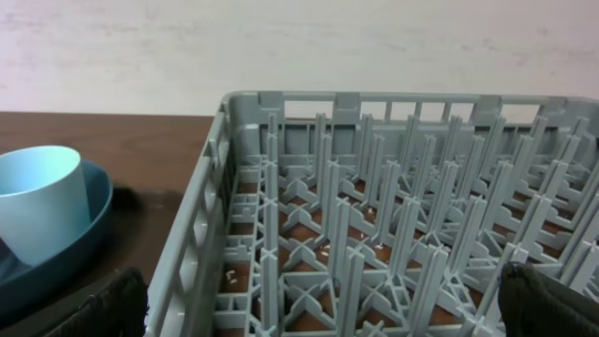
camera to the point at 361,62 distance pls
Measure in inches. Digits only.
22.8
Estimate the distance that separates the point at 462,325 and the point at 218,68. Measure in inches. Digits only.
19.4
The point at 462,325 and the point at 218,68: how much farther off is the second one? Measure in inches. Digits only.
12.6
